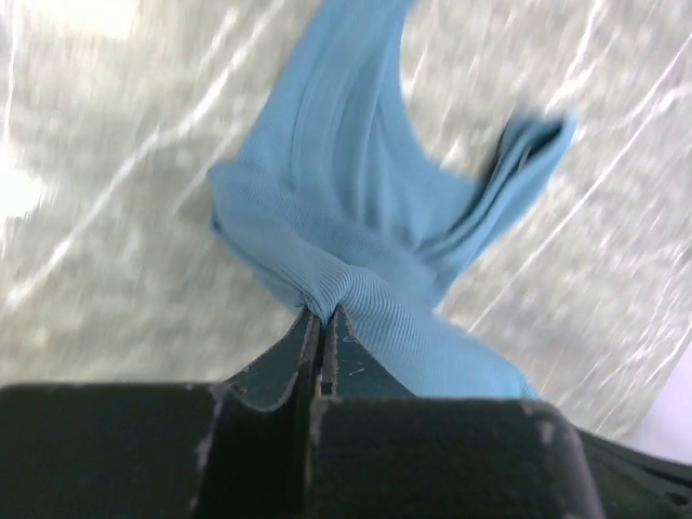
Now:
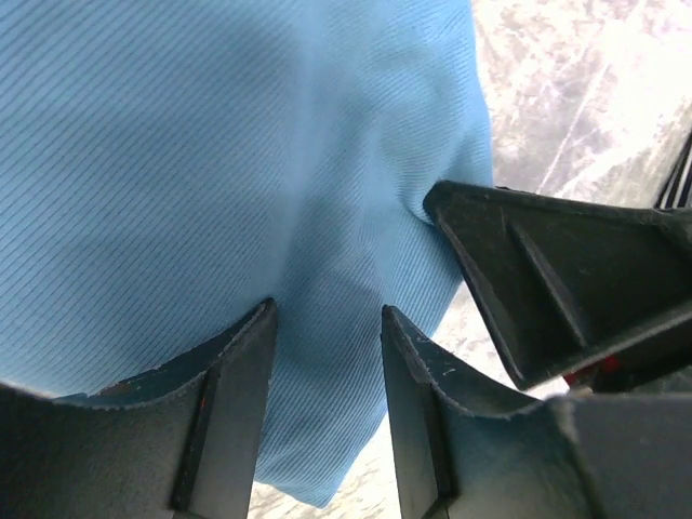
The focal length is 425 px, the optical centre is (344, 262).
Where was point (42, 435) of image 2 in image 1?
on the gripper
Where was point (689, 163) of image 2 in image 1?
out of view
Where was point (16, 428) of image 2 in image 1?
on the gripper
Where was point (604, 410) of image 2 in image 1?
on the gripper
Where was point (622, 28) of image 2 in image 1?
out of view
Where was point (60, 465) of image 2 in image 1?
on the gripper
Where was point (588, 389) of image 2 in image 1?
moved
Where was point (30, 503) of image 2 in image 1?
on the gripper
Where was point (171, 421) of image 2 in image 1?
on the gripper
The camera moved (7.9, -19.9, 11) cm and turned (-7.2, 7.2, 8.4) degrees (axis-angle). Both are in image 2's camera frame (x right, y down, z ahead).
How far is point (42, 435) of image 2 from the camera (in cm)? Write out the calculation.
In image 1: it moves with the camera, so can't triangulate
Depth by eye ≈ 4.1 cm
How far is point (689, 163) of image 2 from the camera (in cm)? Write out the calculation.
In image 1: out of view, so can't triangulate
Depth by eye ≈ 40.4 cm
